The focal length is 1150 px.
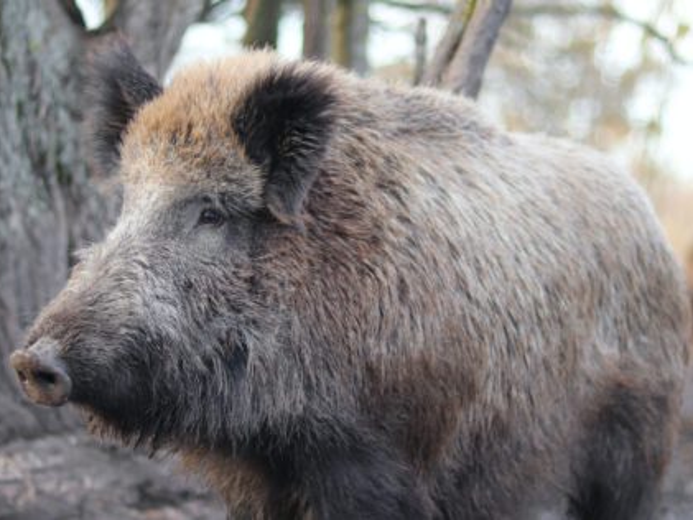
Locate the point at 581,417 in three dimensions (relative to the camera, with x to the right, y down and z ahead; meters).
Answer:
(0.93, 0.62, 4.56)

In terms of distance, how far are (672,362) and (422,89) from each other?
1.63 meters

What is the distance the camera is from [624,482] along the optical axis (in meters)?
4.74

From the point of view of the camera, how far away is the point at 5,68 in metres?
5.21

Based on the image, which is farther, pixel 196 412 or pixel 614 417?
pixel 614 417

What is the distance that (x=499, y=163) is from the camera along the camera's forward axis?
14.9 ft

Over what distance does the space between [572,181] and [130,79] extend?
6.24 feet

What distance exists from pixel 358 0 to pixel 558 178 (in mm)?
2831

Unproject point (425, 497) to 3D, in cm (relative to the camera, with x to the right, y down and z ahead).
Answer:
(27, 81, 391)

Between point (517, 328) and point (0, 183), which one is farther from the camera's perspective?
point (0, 183)

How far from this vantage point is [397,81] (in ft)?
15.1

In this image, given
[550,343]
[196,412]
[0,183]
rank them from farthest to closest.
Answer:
[0,183] → [550,343] → [196,412]

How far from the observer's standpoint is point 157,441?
375 centimetres

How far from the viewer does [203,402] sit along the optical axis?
364 centimetres

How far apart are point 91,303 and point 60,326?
5.9 inches

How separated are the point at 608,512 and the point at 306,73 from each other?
91.7 inches

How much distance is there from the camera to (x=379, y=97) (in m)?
4.24

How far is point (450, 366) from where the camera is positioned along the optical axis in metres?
3.92

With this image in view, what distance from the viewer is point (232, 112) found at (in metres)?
3.72

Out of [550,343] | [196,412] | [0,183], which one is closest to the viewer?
[196,412]

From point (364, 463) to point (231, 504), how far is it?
24.9 inches

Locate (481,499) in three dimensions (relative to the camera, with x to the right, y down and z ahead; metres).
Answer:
(0.49, 0.87, 4.17)

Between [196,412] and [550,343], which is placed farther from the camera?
[550,343]
